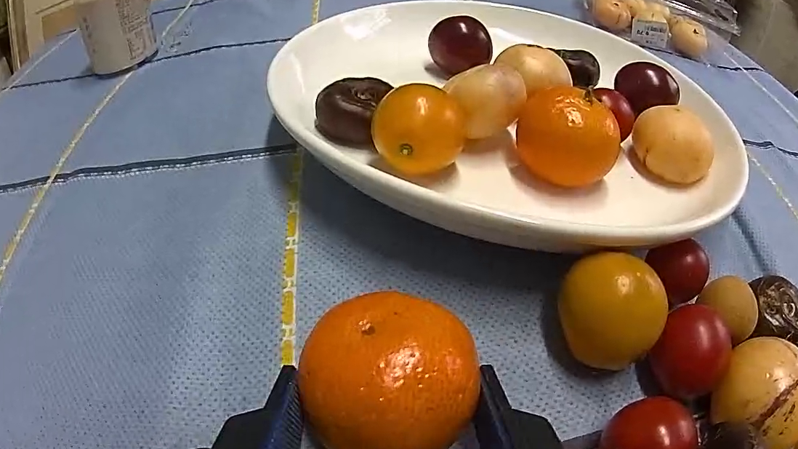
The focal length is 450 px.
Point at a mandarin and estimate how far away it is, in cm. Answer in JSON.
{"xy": [389, 380], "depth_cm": 10.0}
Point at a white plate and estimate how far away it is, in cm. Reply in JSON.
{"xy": [533, 220], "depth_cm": 12.8}
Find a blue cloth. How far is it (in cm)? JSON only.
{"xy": [97, 278], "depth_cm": 16.2}
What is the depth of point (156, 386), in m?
0.13
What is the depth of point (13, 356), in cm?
13.3
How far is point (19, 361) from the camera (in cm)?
13.2
